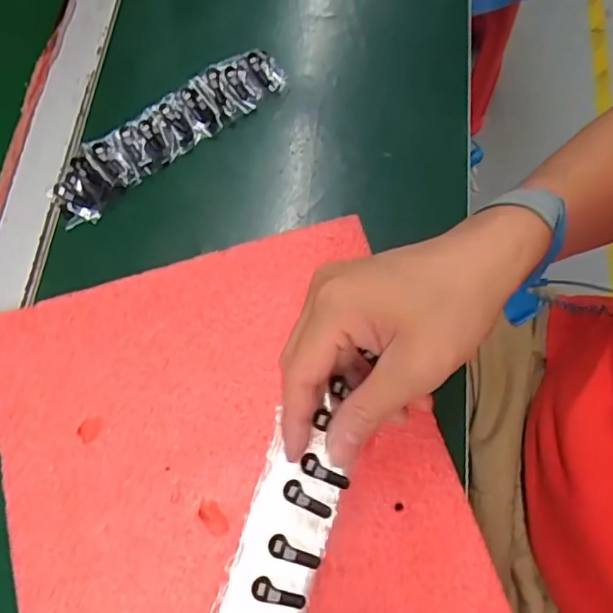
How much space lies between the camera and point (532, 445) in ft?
1.492

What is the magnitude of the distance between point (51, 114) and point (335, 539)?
0.372 m

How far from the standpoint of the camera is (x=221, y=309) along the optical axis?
372 millimetres

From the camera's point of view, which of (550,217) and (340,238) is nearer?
(550,217)

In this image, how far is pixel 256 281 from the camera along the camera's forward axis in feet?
1.247

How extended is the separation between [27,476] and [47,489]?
1.5 cm

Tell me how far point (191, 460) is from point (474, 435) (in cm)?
24.8

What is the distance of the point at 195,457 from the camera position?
33.9cm

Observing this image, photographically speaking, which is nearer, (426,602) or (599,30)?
(426,602)

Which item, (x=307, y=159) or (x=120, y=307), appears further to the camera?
(x=307, y=159)

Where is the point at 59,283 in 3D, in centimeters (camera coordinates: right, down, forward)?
(-17.7, -1.6, 39.5)

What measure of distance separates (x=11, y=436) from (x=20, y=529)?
0.180 ft

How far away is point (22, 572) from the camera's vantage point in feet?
1.035

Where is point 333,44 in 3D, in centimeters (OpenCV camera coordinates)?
(2.2, -21.6, 45.3)

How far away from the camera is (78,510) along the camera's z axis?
32.6 cm

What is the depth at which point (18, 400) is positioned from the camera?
1.138 feet

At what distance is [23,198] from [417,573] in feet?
1.209

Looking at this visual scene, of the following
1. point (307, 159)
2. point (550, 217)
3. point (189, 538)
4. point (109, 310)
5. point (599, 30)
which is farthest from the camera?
point (599, 30)

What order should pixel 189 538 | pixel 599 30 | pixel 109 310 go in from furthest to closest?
pixel 599 30 → pixel 109 310 → pixel 189 538

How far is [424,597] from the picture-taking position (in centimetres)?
31.6

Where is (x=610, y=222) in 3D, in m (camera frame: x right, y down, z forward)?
(0.200, -0.056, 0.362)

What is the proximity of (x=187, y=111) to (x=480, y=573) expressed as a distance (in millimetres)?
373

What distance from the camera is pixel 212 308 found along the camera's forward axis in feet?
1.219
